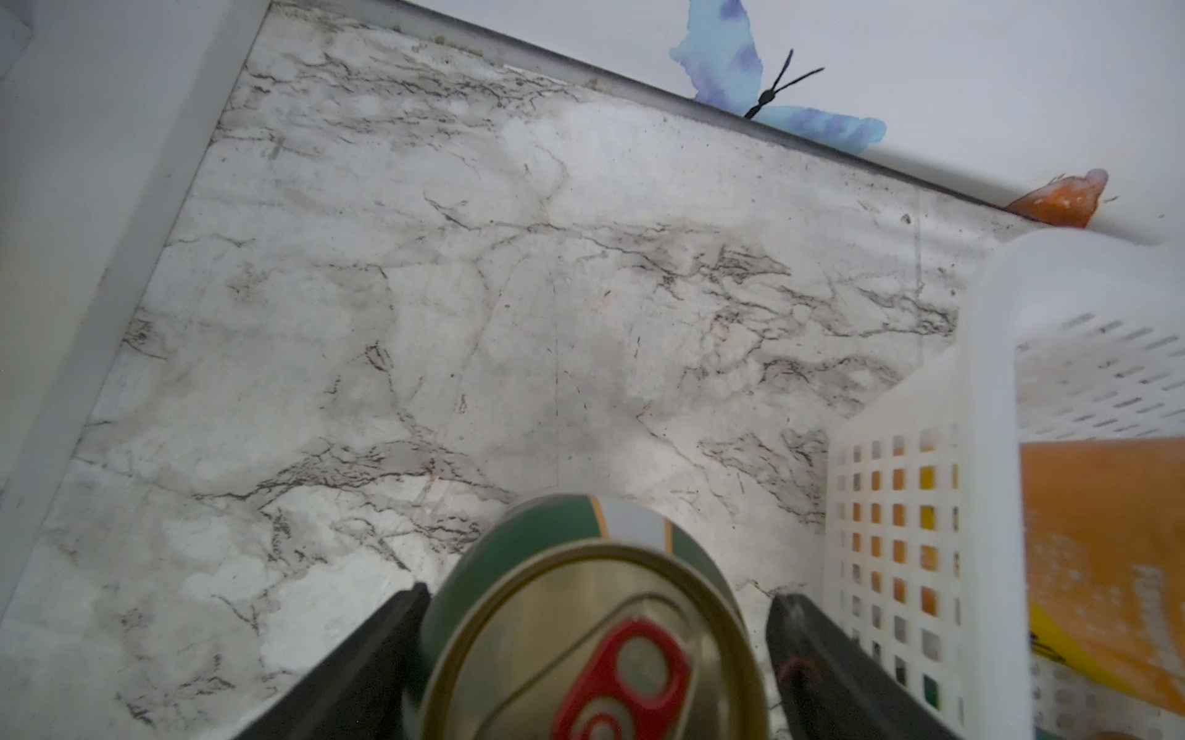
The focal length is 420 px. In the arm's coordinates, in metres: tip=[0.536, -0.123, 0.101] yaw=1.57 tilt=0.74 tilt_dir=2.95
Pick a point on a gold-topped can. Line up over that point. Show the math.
Gold-topped can: pixel (577, 666)
Going straight down, the gripper lands at: (598, 612)
Offset right in the image ≈ -0.009 m
Offset up in the image ≈ 0.002 m
Image right, in the arm's axes = (cos(yaw), sin(yaw)) = (cos(1.57), sin(1.57)) = (0.001, 1.000)
Image up, in the arm's axes = (-sin(yaw), cos(yaw)) = (-1.000, 0.001)
Move = offset right × image right + offset up × image up = -0.009 × (0.001, 1.000) + 0.002 × (-1.000, 0.001) = (-0.002, -0.009) m
Goal = tip + move = (0.536, -0.123) + (-0.002, -0.009) = (0.534, -0.132) m
Distance to move = √((-0.002)² + (-0.009)²) = 0.009 m
Lined up before the move (within 0.02 m)? 0.009 < 0.02, so yes
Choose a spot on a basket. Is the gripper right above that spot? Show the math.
Basket: pixel (994, 449)
Going straight down, the gripper lands at: (598, 612)
Offset right in the image ≈ 0.081 m
Offset up in the image ≈ 0.033 m
Image right, in the arm's axes = (cos(yaw), sin(yaw)) = (cos(1.57), sin(1.57)) = (0.001, 1.000)
Image up, in the arm's axes = (-sin(yaw), cos(yaw)) = (-1.000, 0.001)
Move = offset right × image right + offset up × image up = 0.081 × (0.001, 1.000) + 0.033 × (-1.000, 0.001) = (-0.033, 0.081) m
Goal = tip + move = (0.536, -0.123) + (-0.033, 0.081) = (0.503, -0.042) m
Distance to move = √((-0.033)² + 0.081²) = 0.087 m
Lined up (within 0.02 m)? 0.087 ≥ 0.02, so no
